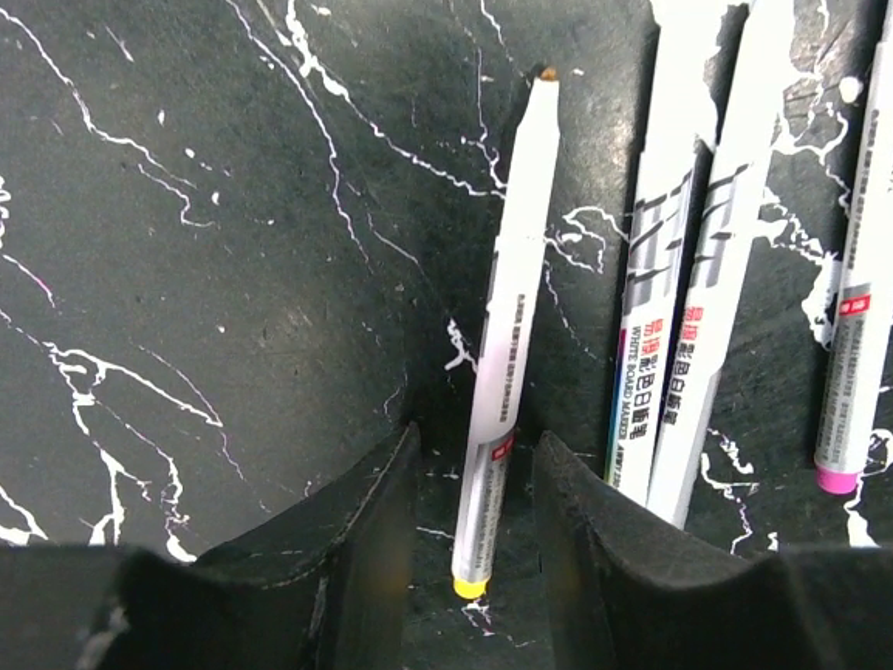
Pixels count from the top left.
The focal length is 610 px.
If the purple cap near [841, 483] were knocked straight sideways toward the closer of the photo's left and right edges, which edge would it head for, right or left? Right.
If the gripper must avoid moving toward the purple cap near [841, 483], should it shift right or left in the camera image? Left.
